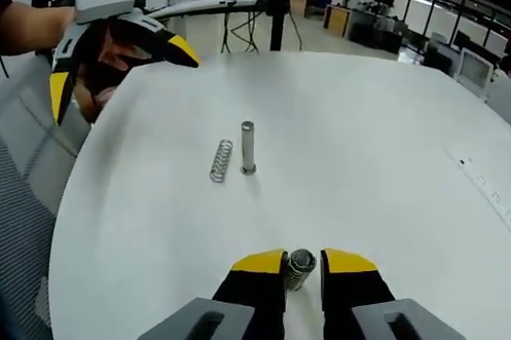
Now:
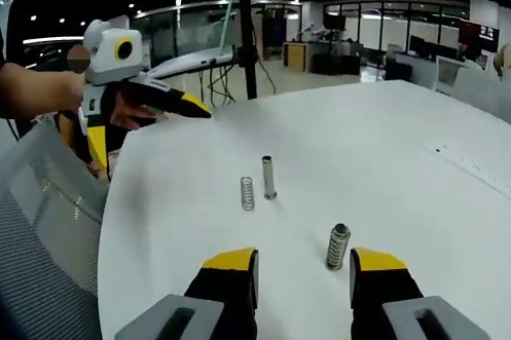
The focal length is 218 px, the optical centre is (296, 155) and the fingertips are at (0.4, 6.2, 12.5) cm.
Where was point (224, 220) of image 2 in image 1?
[189, 188]
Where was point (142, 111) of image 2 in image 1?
[131, 50]
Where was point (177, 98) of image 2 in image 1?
[164, 40]
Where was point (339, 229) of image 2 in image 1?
[302, 261]
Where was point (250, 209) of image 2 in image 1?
[220, 181]
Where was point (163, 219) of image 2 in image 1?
[129, 172]
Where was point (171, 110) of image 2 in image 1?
[156, 53]
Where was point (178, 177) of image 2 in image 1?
[157, 125]
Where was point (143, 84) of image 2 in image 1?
[133, 22]
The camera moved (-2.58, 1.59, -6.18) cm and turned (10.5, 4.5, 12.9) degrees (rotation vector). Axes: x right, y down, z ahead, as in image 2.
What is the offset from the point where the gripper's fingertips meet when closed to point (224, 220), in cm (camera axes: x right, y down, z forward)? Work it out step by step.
Same point in image 1: (189, 188)
Lens distortion: too large to triangulate
Depth ≈ 24.0 cm
Right of the camera ≈ -8.5 cm
Down from the camera ≈ 7.6 cm
From the fingertips = (right, down, depth) − fingertips = (-8.5, 7.6, 24.0) − (0.4, 6.2, 12.5) = (-8.9, 1.4, 11.5) cm
Would closing now pinch that exact spot? no
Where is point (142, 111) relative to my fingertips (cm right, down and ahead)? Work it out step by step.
Same point in image 1: (131, 50)
Lens distortion: too large to triangulate
Depth ≈ 23.2 cm
Right of the camera ≈ -20.4 cm
Down from the camera ≈ -5.9 cm
From the fingertips = (right, down, depth) − fingertips = (-20.4, -5.9, 23.2) − (0.4, 6.2, 12.5) = (-20.8, -12.1, 10.7) cm
Would closing now pinch that exact spot? no
